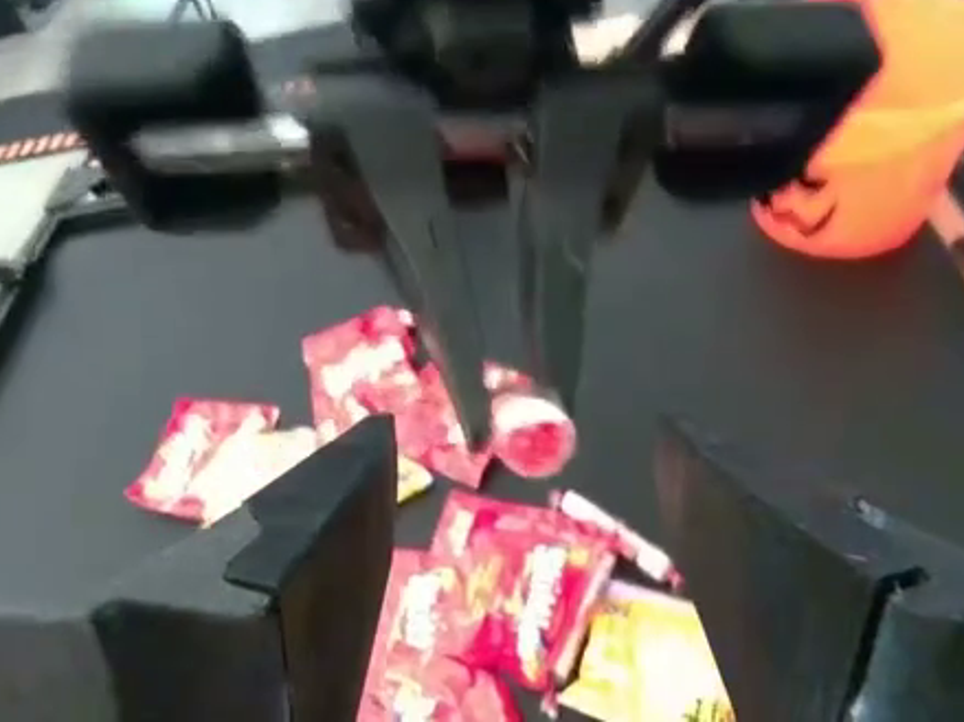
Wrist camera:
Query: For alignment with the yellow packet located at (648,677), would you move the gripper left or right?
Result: right
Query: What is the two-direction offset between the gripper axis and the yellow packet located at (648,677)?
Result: Right: 7.1cm / down: 19.2cm
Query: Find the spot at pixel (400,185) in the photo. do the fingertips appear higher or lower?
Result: Lower
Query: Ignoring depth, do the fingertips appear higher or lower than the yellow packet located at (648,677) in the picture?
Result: Higher
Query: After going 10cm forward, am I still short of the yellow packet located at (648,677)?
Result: Yes
